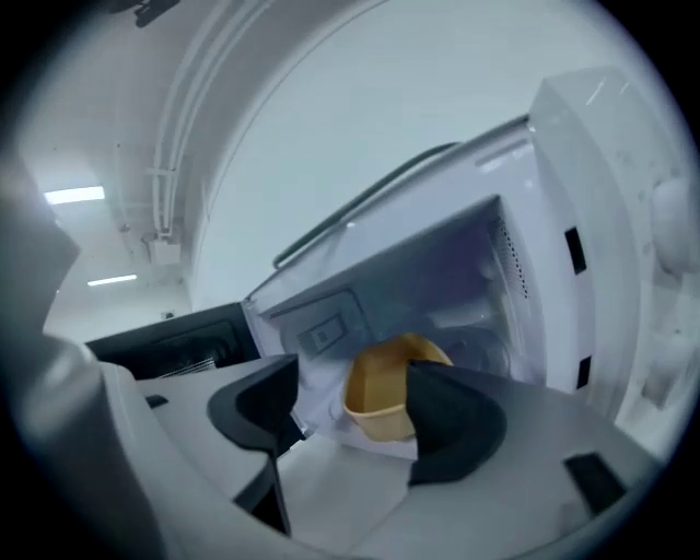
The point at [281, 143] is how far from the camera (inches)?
Approximately 26.0 inches
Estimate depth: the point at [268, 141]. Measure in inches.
Approximately 28.4 inches
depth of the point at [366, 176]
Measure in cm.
Approximately 46.1 centimeters
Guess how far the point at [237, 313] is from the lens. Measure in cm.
Approximately 21.6 centimeters
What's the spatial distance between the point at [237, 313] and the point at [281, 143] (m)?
Approximately 0.871 meters
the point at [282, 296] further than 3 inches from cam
Yes
